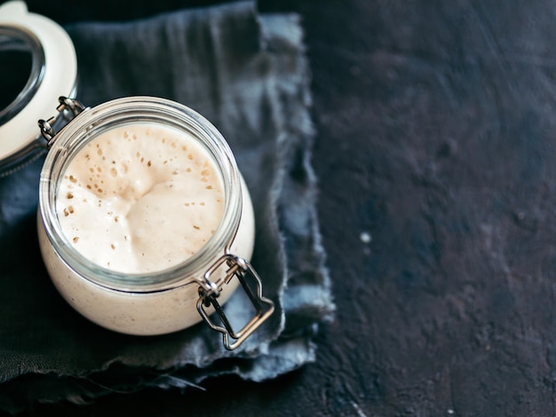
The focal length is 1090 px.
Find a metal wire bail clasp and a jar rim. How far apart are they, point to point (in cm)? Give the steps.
Metal wire bail clasp: at (214, 293), depth ≈ 51.9 cm
Jar rim: at (121, 117), depth ≈ 55.7 cm
Gap in the image plane ≈ 10.0 cm
Depth gap = 55.7 - 51.9 = 3.8 cm
Distance = sqrt(gap in the image plane^2 + depth gap^2) = sqrt(10.0^2 + 3.8^2) = 10.7 cm
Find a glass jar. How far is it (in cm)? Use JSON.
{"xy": [170, 283], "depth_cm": 51.7}
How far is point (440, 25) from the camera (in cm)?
68.7
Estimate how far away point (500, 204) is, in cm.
64.5
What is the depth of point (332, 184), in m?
0.650
